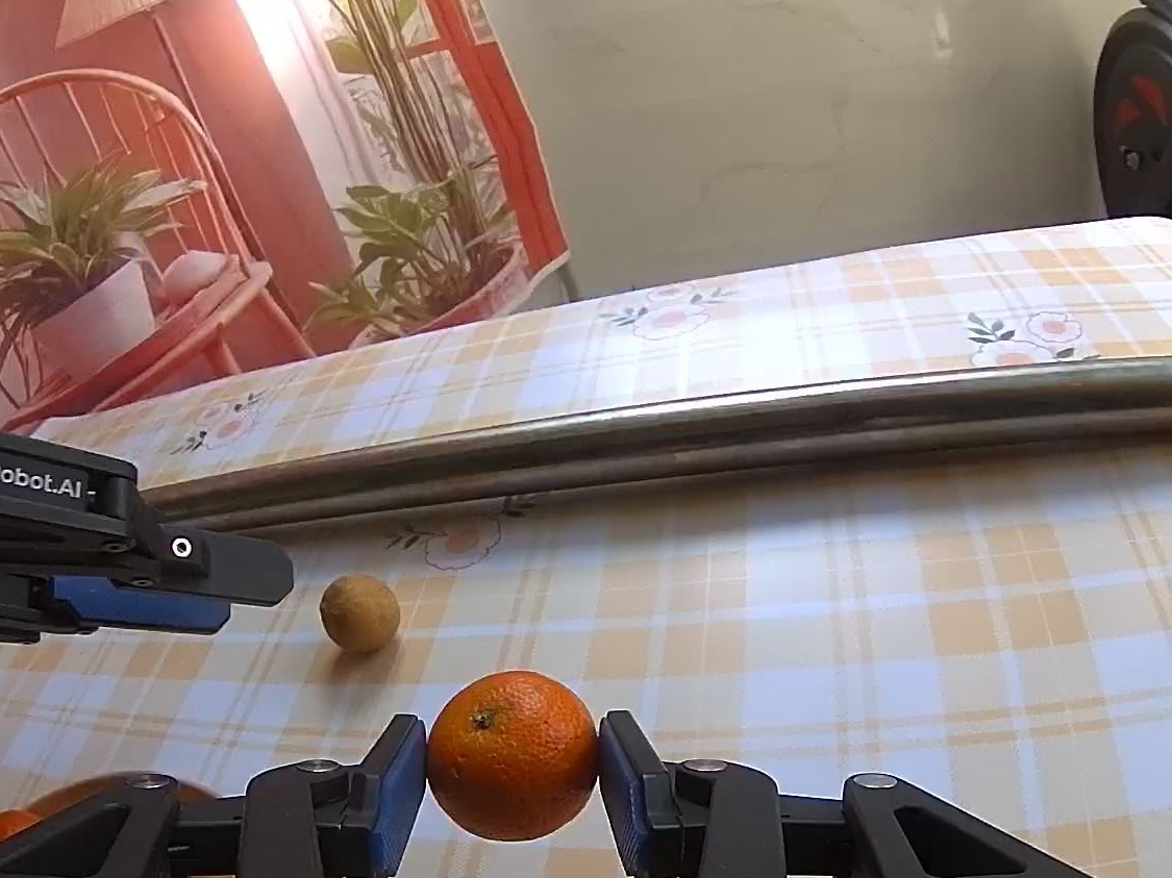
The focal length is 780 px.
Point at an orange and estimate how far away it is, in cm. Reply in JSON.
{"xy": [509, 749], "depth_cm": 12.5}
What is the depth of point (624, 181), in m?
1.23
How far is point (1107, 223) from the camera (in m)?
0.32
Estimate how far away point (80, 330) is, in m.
0.72
